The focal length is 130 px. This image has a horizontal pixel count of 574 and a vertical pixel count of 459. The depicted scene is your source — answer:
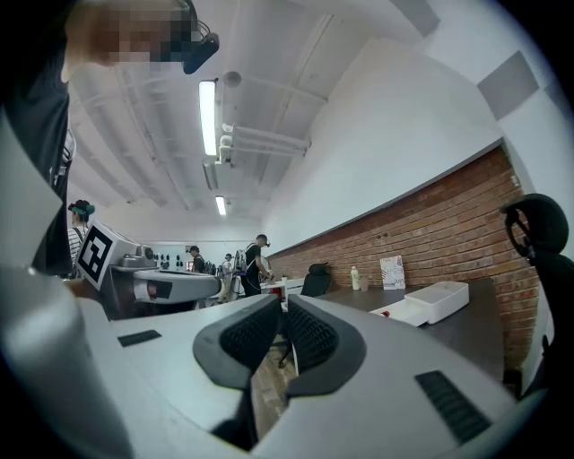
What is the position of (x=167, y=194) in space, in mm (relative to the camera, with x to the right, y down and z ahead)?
(-4112, -1202, 3774)

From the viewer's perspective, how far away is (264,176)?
10.953 ft

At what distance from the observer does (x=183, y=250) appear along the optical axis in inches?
188.59

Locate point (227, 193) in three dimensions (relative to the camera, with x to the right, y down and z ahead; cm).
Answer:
(-169.4, -103.9, 373.8)

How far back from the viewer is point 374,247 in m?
1.15

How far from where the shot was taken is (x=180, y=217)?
15.830 feet

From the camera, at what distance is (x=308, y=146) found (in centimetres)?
206.0

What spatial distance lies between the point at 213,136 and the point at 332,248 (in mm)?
2471

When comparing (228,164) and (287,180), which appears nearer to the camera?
(228,164)

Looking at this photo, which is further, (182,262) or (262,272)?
(182,262)

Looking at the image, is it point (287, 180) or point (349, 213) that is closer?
point (349, 213)

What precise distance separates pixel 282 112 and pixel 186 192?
401.5 centimetres

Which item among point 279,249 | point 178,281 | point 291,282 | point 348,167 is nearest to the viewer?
point 178,281

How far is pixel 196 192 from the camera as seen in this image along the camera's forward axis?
159.48 inches

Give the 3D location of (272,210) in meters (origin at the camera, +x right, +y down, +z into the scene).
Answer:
(-0.411, -0.590, 4.329)

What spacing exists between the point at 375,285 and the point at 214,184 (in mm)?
3519

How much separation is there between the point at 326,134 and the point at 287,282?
2193 mm

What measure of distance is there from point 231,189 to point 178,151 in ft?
5.49

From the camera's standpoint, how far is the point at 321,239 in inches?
79.19

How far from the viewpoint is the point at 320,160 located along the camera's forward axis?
5.837 ft

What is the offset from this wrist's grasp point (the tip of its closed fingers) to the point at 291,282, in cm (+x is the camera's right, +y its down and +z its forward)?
(11.2, 76.2, 182.8)

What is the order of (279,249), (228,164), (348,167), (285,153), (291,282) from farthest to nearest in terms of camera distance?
(279,249)
(228,164)
(285,153)
(291,282)
(348,167)

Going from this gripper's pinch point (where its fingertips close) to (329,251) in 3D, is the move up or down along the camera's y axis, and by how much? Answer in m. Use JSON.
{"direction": "down", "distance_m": 0.272}

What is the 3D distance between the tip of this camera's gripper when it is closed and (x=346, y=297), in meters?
1.12

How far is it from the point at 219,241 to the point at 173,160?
11.118 feet

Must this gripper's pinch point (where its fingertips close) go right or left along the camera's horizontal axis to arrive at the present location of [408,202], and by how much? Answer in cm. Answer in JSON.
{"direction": "right", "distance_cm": 97.9}

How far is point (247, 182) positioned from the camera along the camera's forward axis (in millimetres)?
3584
